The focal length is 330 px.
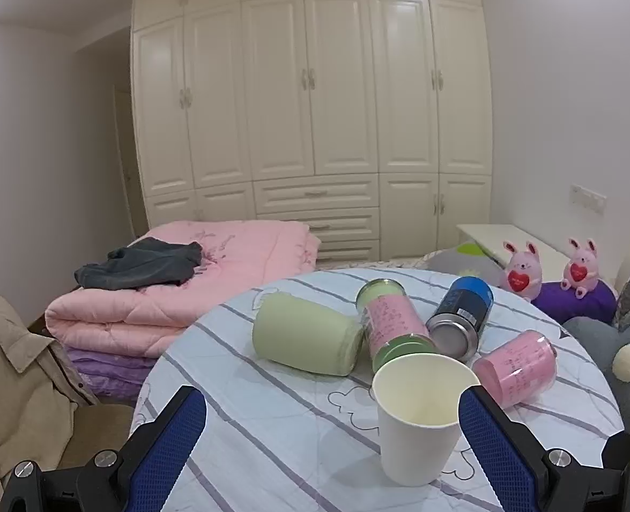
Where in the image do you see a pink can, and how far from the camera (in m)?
(517, 368), 0.239 m

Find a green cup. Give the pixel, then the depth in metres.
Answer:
[305, 335], 0.325 metres

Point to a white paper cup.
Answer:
[417, 420]

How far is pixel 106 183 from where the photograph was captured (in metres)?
2.954

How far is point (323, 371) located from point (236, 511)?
172mm

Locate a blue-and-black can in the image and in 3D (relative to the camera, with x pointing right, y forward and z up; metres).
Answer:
(460, 314), at (0.155, 0.323, -0.059)

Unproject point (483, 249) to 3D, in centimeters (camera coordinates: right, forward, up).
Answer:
(79.0, 141.5, 4.7)

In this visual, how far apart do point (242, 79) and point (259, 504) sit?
84.47 inches

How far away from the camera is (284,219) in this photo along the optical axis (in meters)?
2.126

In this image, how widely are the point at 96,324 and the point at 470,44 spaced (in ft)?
8.265

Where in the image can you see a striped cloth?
(283, 480)

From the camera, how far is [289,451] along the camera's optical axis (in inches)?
9.52

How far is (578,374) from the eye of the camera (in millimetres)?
273

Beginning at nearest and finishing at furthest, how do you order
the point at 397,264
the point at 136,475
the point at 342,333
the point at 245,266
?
the point at 136,475 → the point at 342,333 → the point at 245,266 → the point at 397,264

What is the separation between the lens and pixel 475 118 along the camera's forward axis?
6.131 ft

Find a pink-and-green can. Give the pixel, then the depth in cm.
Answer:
(393, 325), 31.3 cm

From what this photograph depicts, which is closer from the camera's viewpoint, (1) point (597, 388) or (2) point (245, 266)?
(1) point (597, 388)

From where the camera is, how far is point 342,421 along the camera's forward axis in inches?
10.73

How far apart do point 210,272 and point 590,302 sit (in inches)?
46.51

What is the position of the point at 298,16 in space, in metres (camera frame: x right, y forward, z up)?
(-0.123, 1.693, 1.526)

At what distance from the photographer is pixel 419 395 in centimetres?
22.2

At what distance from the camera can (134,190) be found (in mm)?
3306

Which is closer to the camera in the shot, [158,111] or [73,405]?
[73,405]
